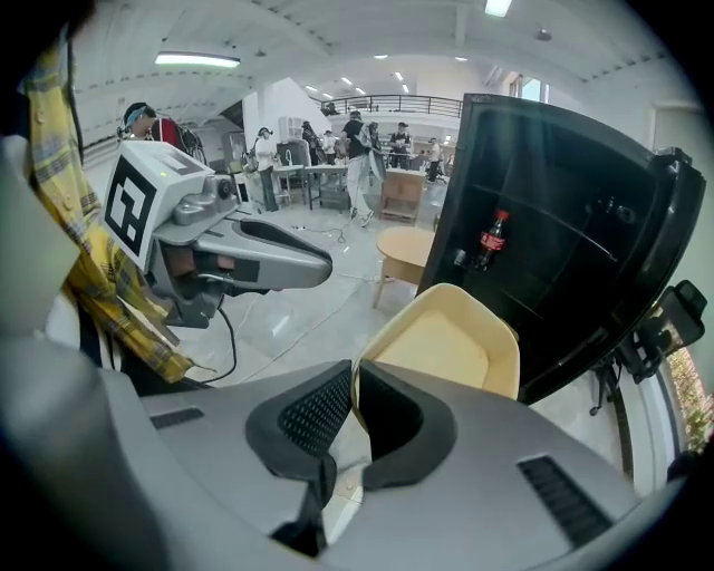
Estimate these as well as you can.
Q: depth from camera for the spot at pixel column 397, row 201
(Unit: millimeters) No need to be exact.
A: 2328 millimeters
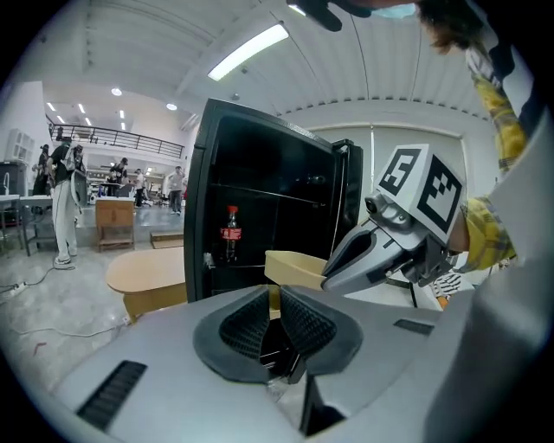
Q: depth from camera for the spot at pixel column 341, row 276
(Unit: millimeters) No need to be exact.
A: 134 millimeters
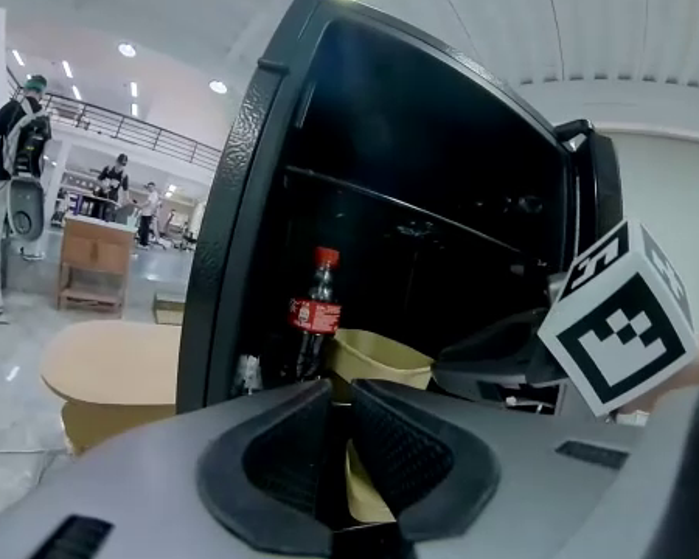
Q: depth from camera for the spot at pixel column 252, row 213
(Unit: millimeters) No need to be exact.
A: 127 millimeters
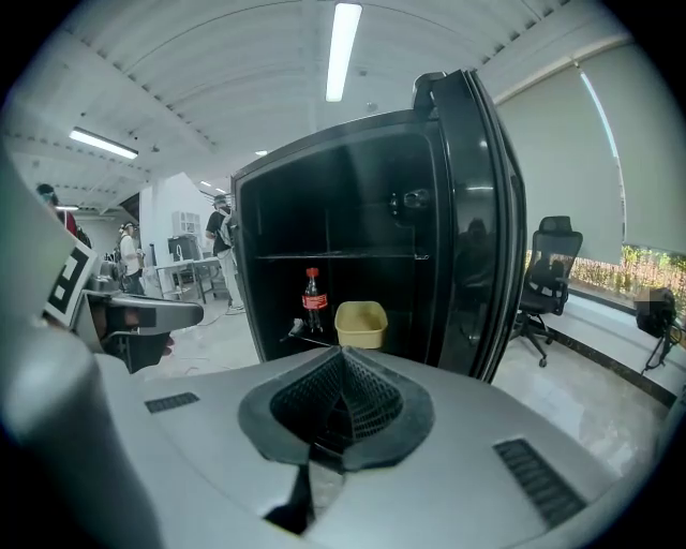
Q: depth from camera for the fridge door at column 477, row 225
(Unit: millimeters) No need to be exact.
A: 101 millimeters
